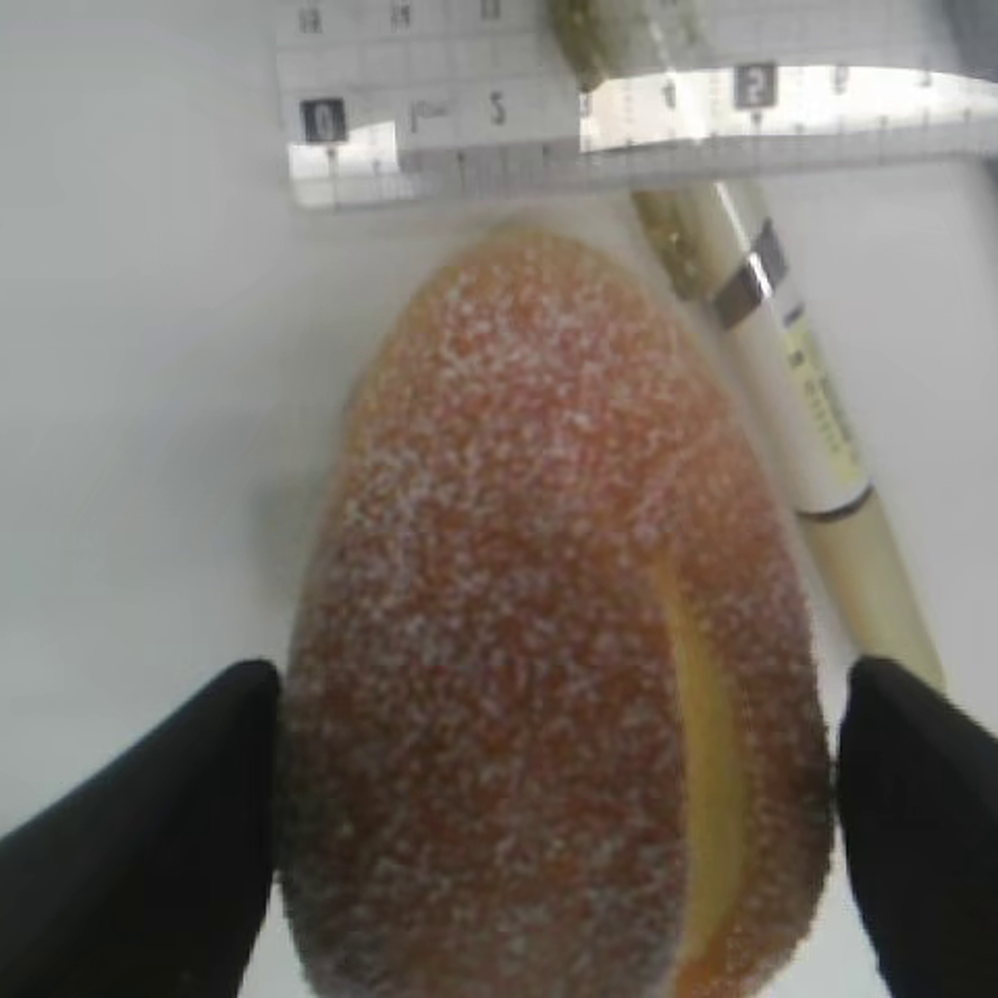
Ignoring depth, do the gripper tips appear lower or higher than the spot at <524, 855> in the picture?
higher
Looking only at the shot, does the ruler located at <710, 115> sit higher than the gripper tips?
yes
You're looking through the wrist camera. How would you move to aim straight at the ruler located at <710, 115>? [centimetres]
1.7 centimetres to the right / 6.8 centimetres up
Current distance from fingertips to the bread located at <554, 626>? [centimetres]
approximately 3.3 centimetres
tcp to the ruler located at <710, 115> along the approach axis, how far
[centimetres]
approximately 2.8 centimetres
